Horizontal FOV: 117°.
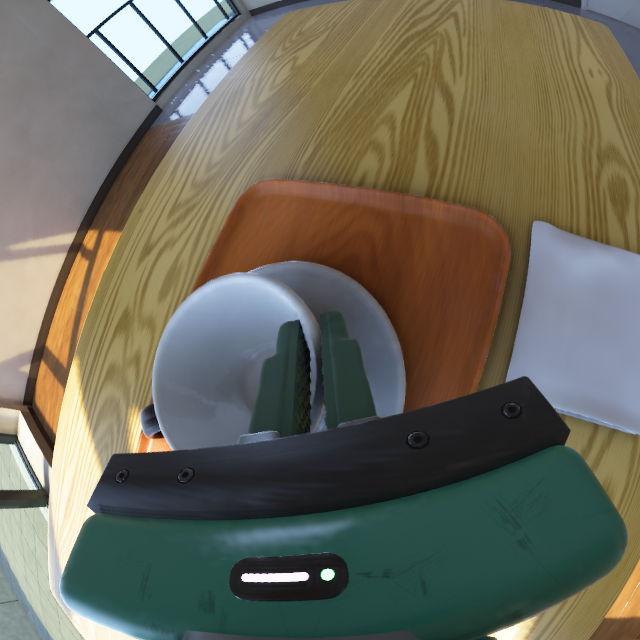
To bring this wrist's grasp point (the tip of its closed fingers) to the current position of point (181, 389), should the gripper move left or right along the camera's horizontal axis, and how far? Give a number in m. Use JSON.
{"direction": "left", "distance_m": 0.080}

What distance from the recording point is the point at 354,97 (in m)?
0.265

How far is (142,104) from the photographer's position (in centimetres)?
193.0

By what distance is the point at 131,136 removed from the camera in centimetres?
198.4

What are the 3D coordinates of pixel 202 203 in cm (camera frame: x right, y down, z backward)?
(-12.1, -12.0, -29.4)

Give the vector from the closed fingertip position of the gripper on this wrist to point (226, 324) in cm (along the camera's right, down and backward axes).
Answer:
(-5.5, -0.4, -3.5)

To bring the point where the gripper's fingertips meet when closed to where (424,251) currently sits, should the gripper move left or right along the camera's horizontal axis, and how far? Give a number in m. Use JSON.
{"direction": "right", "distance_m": 0.071}

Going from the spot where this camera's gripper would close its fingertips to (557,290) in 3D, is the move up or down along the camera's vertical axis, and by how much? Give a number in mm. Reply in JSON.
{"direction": "up", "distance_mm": 25}

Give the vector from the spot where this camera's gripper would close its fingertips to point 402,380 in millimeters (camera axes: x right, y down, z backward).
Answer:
(46, 25, -6)

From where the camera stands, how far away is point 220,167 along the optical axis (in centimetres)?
30.2

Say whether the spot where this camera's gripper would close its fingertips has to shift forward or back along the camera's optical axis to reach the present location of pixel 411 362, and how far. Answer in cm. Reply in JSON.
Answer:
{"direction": "forward", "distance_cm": 2.8}

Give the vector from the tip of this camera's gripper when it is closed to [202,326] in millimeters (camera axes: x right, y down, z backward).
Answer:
(-68, -3, -27)

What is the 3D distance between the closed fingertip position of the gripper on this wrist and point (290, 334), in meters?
0.020

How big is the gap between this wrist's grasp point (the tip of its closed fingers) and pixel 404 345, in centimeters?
6.3

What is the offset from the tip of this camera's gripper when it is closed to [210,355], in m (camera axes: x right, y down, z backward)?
(-0.067, 0.016, -0.038)

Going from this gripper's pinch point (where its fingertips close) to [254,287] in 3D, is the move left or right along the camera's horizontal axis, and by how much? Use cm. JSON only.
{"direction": "left", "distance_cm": 3.1}

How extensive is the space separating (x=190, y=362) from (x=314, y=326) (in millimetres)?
94

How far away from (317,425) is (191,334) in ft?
0.322

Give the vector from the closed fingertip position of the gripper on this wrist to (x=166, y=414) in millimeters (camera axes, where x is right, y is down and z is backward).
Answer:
(-82, 45, -2)

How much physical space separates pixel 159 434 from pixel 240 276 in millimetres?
117
